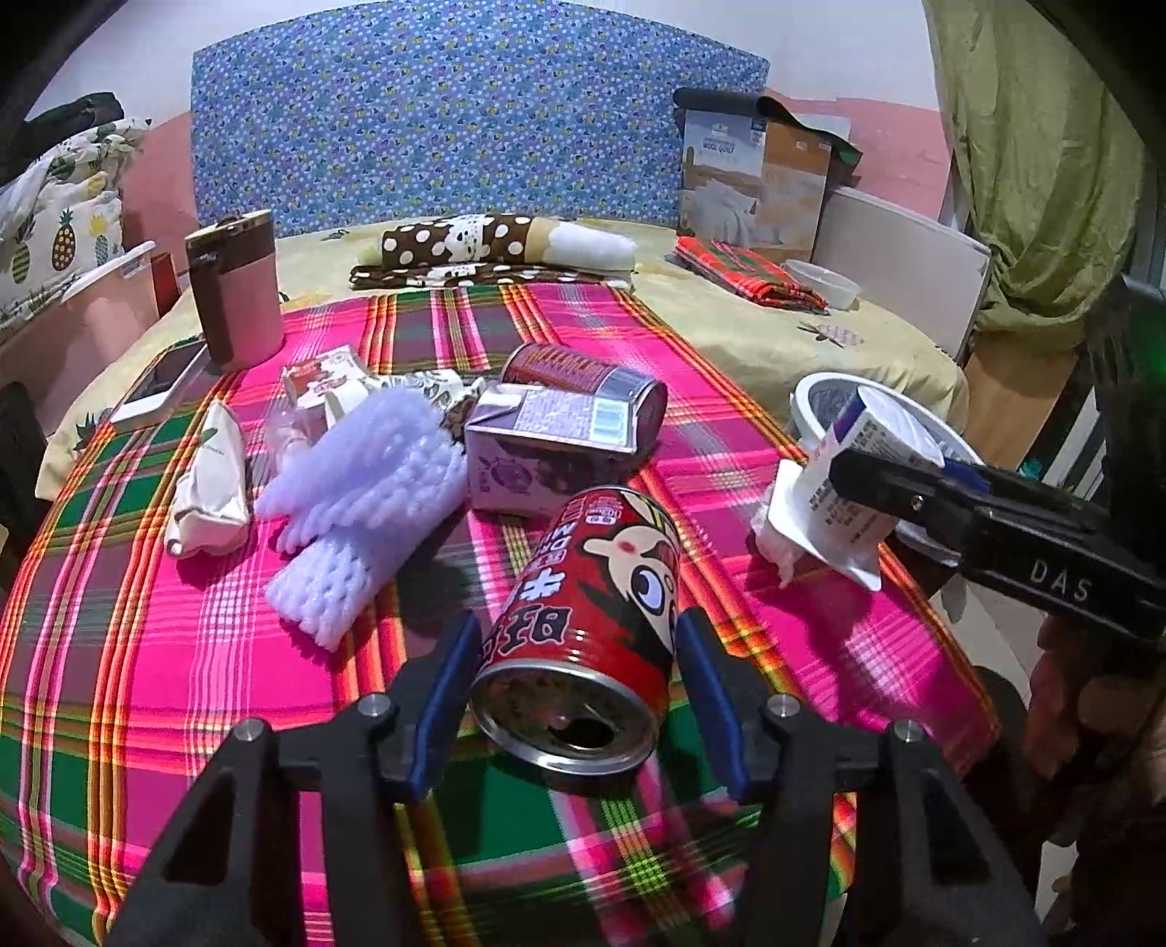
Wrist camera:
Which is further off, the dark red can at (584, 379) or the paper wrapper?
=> The dark red can
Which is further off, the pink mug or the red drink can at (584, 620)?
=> The pink mug
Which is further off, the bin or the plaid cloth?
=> The bin
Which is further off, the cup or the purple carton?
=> The purple carton
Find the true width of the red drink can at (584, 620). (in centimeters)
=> 4.4 cm
